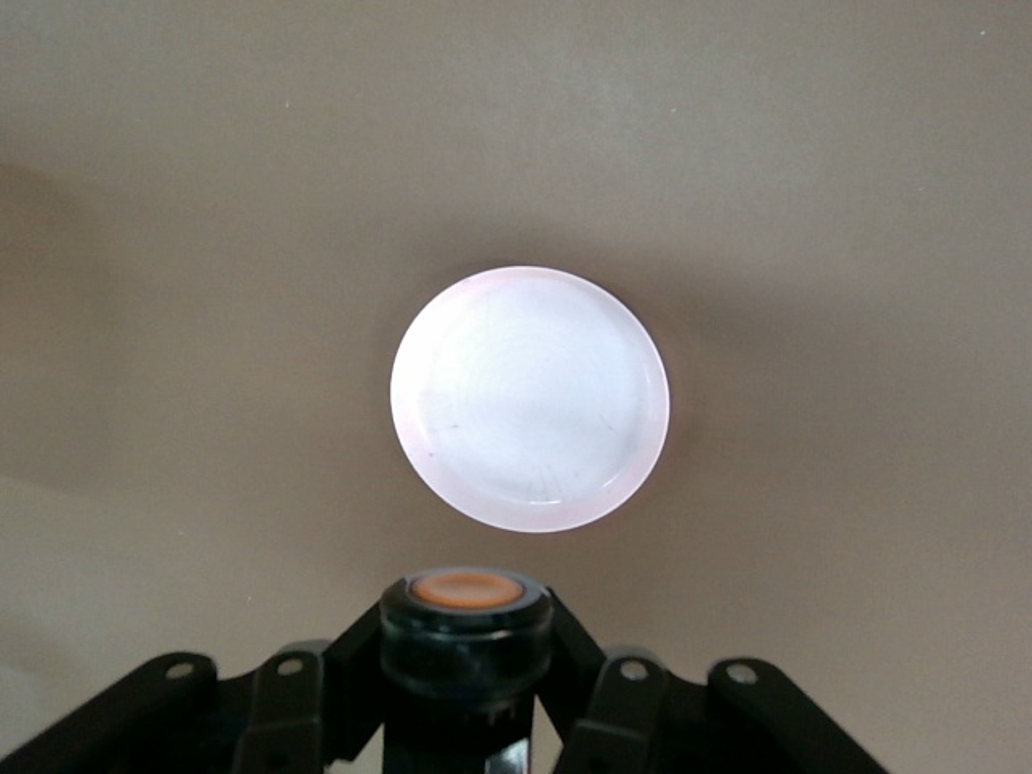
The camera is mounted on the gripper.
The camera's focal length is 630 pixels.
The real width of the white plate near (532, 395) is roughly 0.187 m.
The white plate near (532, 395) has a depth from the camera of 0.427 m.
